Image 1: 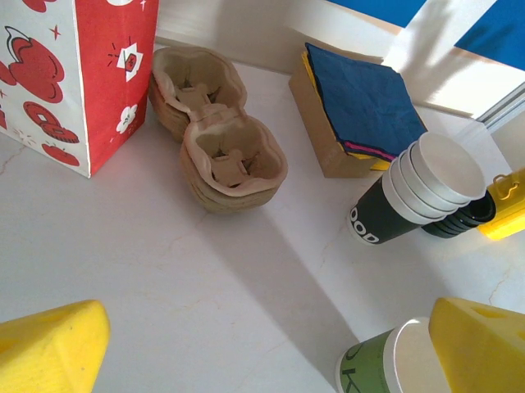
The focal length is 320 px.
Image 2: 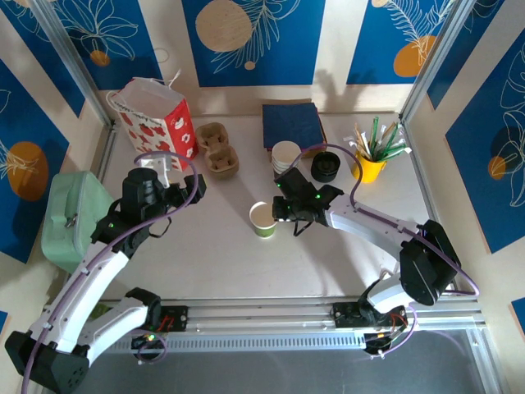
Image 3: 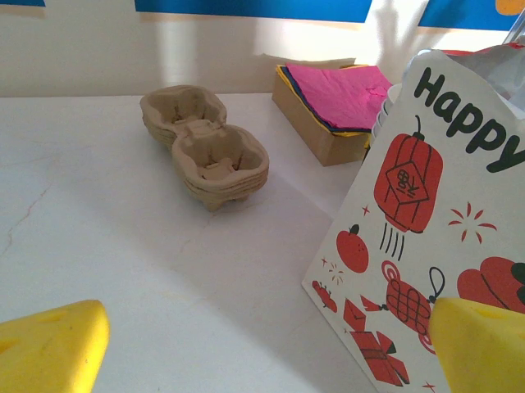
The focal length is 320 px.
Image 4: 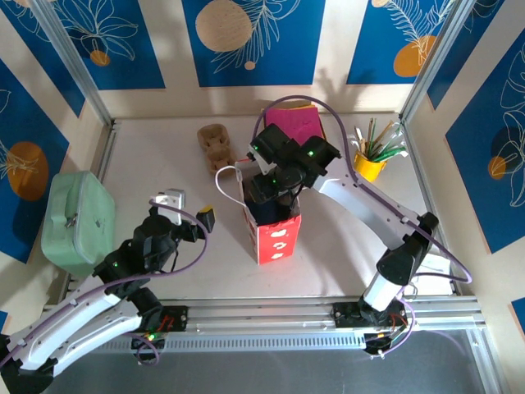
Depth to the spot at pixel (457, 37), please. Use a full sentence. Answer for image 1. The distance between the lens and the spot at pixel (457, 37) is 60.5 centimetres.
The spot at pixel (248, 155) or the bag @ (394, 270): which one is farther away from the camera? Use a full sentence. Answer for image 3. Of the spot at pixel (248, 155) and the bag @ (394, 270), the one with the larger depth is the spot at pixel (248, 155).
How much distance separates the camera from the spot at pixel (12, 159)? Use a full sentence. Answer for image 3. The picture puts the spot at pixel (12, 159) at a depth of 42.4 centimetres.
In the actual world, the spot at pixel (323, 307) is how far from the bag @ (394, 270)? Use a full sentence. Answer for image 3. The distance of the spot at pixel (323, 307) from the bag @ (394, 270) is about 12.1 centimetres.
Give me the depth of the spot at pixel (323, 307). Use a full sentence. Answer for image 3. The spot at pixel (323, 307) appears at a camera distance of 32.4 centimetres.
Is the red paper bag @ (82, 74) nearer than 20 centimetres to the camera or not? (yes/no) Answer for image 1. No
